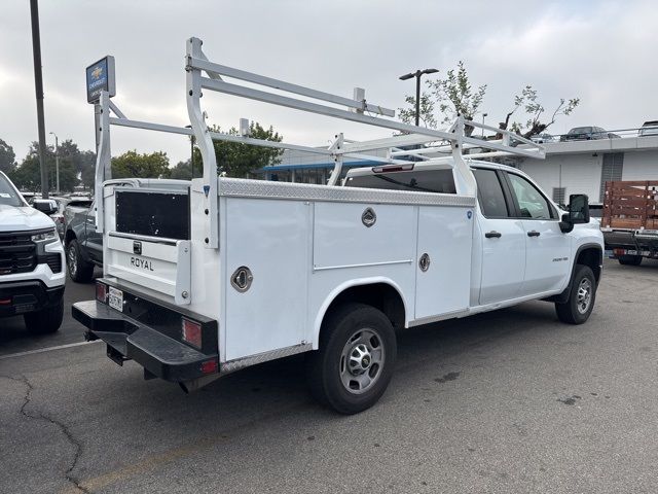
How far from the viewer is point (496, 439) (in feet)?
11.6

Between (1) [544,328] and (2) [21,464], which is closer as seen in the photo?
(2) [21,464]

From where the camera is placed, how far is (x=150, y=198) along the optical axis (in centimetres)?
373

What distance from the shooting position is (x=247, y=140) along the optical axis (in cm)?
530

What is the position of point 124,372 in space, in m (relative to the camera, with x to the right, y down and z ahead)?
(-1.91, 1.17, 4.76)

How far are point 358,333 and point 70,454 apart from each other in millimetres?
2087

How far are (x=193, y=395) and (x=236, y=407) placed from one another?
452mm

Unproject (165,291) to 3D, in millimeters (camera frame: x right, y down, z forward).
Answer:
(-1124, 307, 3496)

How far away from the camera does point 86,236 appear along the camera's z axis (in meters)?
8.84

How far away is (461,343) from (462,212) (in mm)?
1932

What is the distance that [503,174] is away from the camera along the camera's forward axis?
5566 millimetres

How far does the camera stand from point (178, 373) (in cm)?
297

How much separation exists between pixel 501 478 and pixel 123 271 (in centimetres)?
311

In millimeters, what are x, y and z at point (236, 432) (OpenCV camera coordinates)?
(-653, 1317, 3619)

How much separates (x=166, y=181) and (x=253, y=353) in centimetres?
412

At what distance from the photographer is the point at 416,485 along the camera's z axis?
2.98 meters

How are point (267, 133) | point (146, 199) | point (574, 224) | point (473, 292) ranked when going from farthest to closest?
point (267, 133) → point (574, 224) → point (473, 292) → point (146, 199)

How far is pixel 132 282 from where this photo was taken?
3.99 metres

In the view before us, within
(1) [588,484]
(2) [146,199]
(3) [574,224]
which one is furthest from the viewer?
(3) [574,224]

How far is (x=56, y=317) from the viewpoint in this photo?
19.6ft

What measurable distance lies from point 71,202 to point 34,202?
14.4ft

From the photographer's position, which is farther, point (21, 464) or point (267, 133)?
point (267, 133)

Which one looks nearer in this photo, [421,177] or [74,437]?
[74,437]
